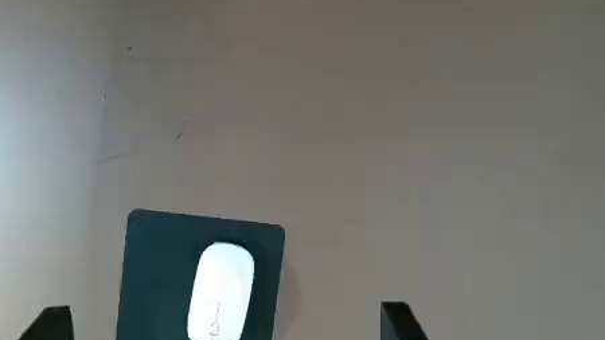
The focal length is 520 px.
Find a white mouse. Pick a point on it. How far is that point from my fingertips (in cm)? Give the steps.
Where the fingertips would meet: pixel (231, 306), depth ≈ 15.6 cm
White mouse: pixel (226, 264), depth ≈ 51.7 cm
Ahead = object depth − fingertip depth = 51.7 − 15.6 = 36.1 cm
Right of the fingertips ≈ -2.5 cm
Down from the fingertips ≈ 8.4 cm
Distance = √(ahead² + right² + down²) = √(36.1² + (-2.5)² + 8.4²) = 37.1 cm
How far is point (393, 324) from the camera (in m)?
0.125
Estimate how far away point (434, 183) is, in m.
0.542
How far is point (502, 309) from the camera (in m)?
0.554
